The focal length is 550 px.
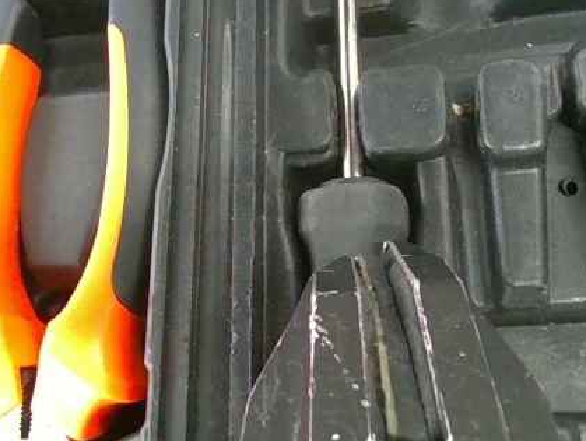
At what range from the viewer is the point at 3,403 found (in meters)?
0.11

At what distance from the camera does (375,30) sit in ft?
0.41

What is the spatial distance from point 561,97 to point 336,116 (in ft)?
0.14

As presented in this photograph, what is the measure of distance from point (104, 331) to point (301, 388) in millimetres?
57

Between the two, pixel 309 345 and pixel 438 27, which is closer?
pixel 309 345

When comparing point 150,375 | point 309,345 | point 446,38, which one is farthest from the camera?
point 446,38

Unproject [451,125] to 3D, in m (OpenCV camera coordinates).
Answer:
(0.030, -0.018, 0.106)

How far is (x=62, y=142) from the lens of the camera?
0.411 feet

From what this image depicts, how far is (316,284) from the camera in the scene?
0.08 metres

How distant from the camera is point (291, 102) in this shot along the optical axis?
0.11 metres

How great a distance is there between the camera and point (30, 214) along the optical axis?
123 mm

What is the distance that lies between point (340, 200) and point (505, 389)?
2.01 inches

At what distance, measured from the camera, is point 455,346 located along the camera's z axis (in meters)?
0.06

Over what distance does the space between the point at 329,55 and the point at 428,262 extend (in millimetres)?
57

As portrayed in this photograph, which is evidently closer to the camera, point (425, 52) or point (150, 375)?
point (150, 375)

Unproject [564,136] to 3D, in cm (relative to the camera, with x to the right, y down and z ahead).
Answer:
(5.2, -1.6, 10.4)

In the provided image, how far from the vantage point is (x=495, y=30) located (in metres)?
0.12

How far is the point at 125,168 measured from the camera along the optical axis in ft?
0.37

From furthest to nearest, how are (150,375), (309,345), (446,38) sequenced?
(446,38)
(150,375)
(309,345)

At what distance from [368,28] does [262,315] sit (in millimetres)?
69

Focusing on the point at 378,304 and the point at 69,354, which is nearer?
the point at 378,304

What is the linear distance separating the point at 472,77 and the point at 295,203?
4.4 centimetres

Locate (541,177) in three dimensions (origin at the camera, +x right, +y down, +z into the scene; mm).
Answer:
(46, -8, 99)
